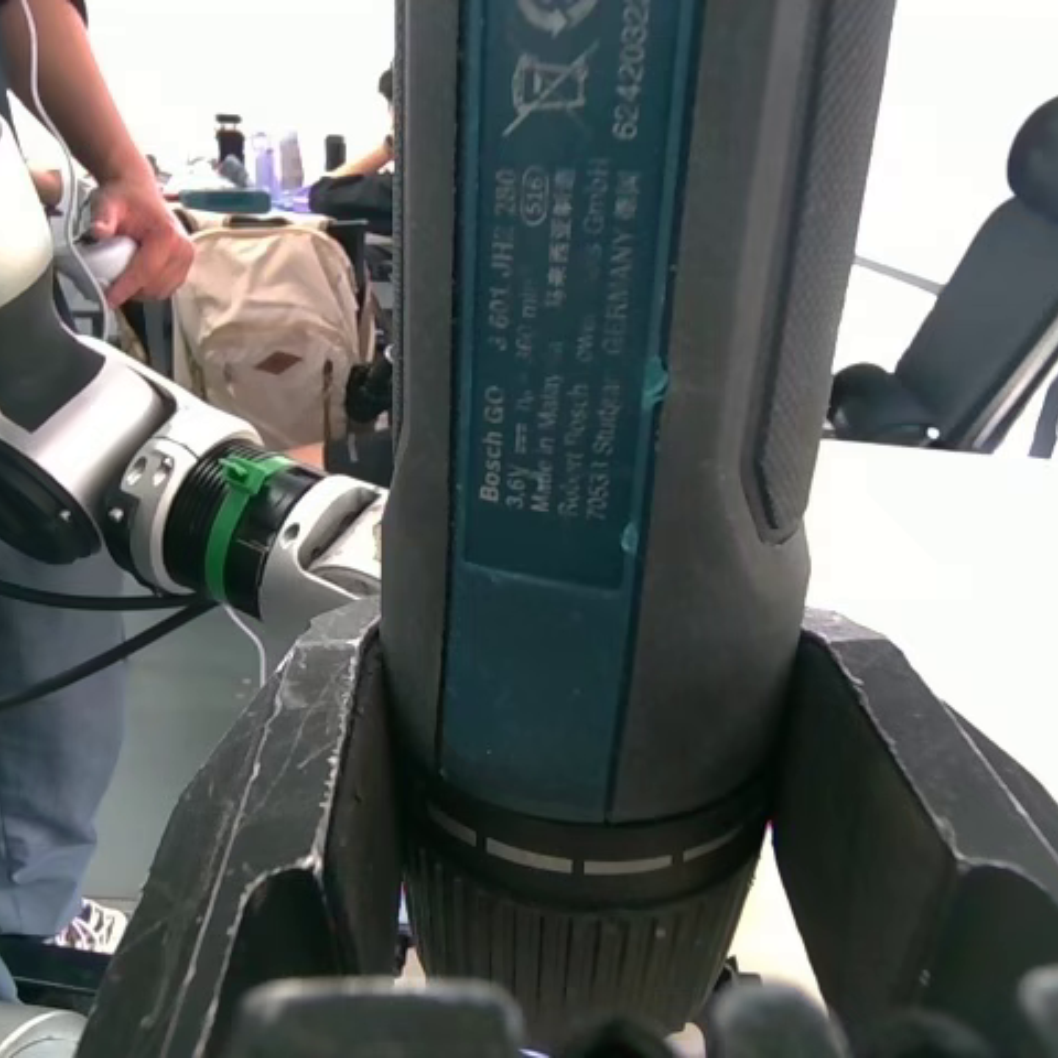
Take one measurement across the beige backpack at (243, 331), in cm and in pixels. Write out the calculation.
Actual size ≈ 28.5 cm
Opposite edges: (174, 326), (372, 343)
Size in pixels = √((372 − 174)² + (343 − 326)²) = 199 px
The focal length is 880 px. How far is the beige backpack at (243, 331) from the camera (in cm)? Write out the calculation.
Depth = focal length × actual size / size in pixels = 880 × 28.5 / 199 = 126.0 cm
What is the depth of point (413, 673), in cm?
7.3
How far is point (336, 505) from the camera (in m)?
0.257
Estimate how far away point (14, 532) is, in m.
0.290
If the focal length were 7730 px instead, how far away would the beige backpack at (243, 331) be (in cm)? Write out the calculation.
Depth = focal length × actual size / size in pixels = 7730 × 28.5 / 199 = 1107.1 cm
